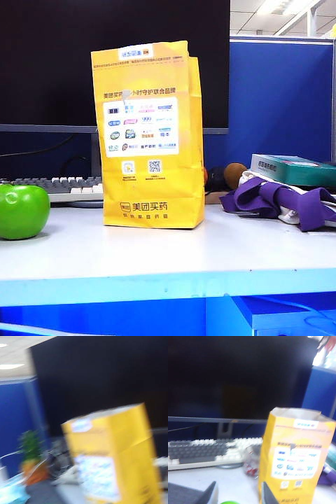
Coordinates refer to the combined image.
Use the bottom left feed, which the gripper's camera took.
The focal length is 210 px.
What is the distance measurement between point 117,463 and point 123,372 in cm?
34.7

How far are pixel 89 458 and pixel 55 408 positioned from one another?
429 millimetres

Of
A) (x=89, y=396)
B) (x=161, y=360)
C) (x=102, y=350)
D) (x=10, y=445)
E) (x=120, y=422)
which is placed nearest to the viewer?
(x=120, y=422)

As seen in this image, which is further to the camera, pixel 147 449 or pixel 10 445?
pixel 10 445

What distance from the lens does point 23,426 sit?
3.427ft

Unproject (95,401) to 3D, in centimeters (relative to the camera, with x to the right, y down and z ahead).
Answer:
(3.7, -6.2, 71.8)

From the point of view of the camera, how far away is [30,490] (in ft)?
2.598

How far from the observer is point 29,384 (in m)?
1.079

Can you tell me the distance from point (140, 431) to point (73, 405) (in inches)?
15.79

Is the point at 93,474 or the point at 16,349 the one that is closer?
the point at 93,474

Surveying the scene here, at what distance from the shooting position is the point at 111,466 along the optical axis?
15.11 inches

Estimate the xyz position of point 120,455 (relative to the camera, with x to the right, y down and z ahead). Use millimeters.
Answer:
(66, 65, 381)

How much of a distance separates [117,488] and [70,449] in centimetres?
54.1

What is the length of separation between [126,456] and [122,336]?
1.256 ft

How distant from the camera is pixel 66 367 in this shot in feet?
2.458

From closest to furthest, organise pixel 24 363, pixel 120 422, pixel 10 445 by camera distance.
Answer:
pixel 120 422, pixel 10 445, pixel 24 363

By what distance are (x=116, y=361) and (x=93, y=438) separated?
1.081 ft

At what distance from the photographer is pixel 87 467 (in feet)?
1.464

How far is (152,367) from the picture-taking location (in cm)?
58.4

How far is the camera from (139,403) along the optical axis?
630mm

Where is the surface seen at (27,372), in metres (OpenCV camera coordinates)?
(-1.158, -0.981, 4.620)

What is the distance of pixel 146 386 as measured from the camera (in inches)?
23.85

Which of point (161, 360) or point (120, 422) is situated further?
point (161, 360)
